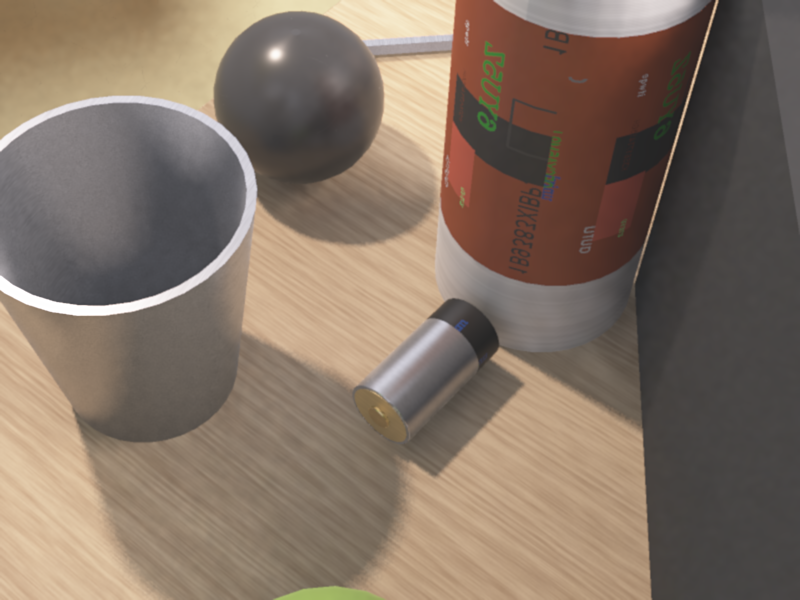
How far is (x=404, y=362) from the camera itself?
414mm

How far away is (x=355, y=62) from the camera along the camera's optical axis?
1.496 ft

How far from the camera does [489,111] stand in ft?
1.207

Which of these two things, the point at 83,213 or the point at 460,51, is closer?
the point at 460,51

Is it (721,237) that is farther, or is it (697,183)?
(697,183)

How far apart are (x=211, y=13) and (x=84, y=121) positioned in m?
1.521

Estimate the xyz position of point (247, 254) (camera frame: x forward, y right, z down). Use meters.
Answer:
(0.374, -0.047, -0.014)

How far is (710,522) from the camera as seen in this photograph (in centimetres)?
32.3

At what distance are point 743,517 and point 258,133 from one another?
0.239 metres

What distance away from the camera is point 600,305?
17.16 inches

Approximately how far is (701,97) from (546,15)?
0.071m

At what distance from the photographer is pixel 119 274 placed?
441 mm

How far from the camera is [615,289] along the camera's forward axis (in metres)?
0.434

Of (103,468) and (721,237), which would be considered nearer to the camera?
(721,237)

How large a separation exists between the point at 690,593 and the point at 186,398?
171mm

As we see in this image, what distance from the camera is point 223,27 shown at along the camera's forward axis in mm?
1836

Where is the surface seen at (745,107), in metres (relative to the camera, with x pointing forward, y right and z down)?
(0.319, 0.090, -0.050)

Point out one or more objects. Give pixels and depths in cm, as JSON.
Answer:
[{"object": "ball", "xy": [300, 96], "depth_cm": 44.6}, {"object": "cup", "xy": [124, 240], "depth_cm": 43.1}]
